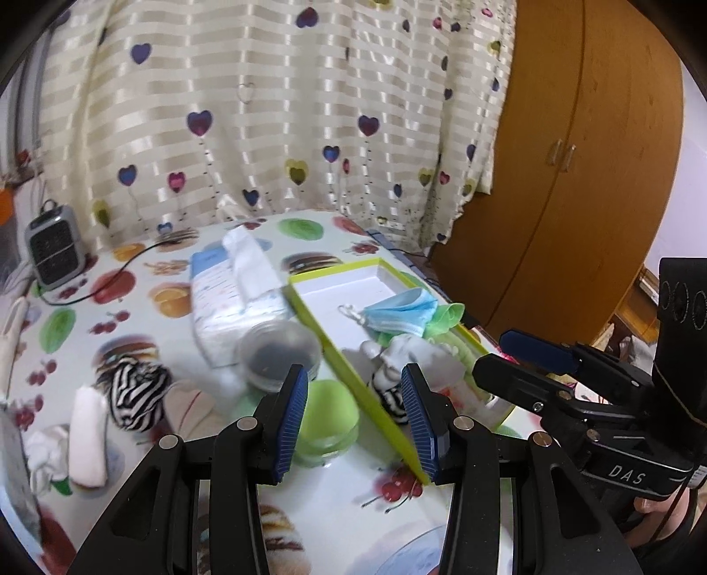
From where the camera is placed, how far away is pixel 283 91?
0.475 meters

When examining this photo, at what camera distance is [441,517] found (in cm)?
16.7

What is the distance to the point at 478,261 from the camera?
99.9 centimetres

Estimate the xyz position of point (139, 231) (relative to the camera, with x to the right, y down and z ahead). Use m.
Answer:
(-0.475, -0.155, 0.455)

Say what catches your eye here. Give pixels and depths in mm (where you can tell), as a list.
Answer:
- zebra-striped cloth (132,393): 171 mm
- small heater (53,252)
- tissue pack (233,301): 231 mm
- clear jar (278,354)
- wooden wardrobe (574,176)
- white rolled cloth (89,437)

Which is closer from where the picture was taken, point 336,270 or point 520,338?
point 520,338

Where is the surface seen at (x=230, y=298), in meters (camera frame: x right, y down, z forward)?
(-0.112, -0.002, 0.232)

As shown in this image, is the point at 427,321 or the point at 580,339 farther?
the point at 580,339

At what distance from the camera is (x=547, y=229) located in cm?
72.6

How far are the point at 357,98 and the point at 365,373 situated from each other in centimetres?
69.3

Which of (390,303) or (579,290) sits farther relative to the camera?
(579,290)

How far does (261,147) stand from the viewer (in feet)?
1.792

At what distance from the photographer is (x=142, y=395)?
0.582ft

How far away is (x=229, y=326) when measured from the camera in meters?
0.224

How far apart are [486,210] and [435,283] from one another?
395 millimetres

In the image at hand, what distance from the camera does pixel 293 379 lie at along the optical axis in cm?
10.5

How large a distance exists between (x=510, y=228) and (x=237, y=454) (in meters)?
1.037

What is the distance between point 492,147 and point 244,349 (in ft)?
3.373
